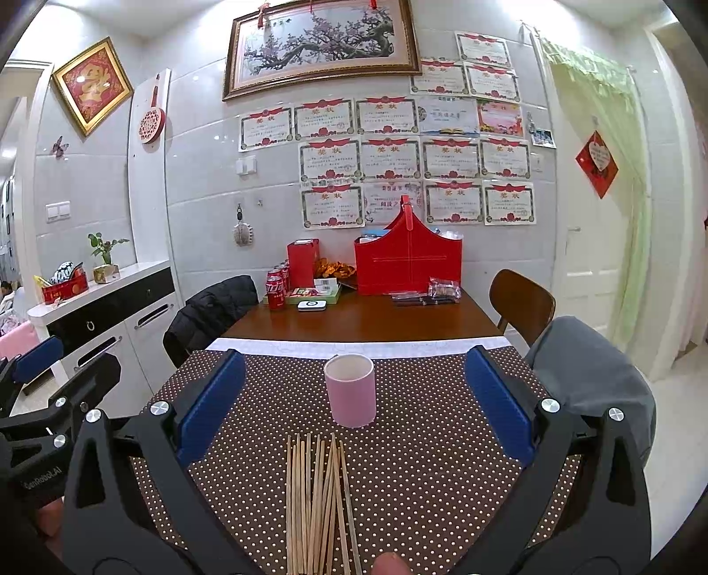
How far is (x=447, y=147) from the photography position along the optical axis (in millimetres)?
1062

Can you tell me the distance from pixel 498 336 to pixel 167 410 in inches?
29.56

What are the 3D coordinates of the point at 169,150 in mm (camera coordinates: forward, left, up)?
(1153, 1040, 686)

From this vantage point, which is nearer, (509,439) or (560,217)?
(509,439)

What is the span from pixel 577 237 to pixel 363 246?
4.129ft

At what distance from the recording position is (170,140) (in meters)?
1.136

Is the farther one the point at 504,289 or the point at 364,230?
the point at 364,230

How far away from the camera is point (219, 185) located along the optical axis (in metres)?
1.189

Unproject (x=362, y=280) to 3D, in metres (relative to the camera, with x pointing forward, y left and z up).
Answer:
(1.054, -0.027, -0.027)

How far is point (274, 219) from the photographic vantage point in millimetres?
1212

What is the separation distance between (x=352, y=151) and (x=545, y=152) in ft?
3.153

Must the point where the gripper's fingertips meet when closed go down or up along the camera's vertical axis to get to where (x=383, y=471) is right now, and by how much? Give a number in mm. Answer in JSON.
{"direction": "down", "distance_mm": 252}

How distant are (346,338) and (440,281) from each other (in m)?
0.467

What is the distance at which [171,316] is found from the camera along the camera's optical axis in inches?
50.72

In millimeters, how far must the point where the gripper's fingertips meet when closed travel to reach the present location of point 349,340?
601

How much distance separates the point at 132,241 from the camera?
125.6cm

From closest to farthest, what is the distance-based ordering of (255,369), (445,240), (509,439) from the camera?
(509,439) → (255,369) → (445,240)

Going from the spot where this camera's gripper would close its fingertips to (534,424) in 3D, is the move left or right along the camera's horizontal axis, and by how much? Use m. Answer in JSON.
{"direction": "right", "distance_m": 0.054}

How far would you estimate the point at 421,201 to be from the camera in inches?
44.73

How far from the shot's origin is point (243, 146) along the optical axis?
3.712ft

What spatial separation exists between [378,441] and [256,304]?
31.68 inches

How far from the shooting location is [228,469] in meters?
0.309

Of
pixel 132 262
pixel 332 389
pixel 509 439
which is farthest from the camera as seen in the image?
pixel 132 262

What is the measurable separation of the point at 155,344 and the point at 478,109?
6.527 feet

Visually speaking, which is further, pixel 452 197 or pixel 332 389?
pixel 452 197

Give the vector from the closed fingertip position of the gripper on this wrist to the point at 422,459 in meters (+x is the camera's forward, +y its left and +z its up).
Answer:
(0.201, -0.100, -0.243)

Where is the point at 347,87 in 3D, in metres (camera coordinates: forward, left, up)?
(1.026, 0.034, 0.836)
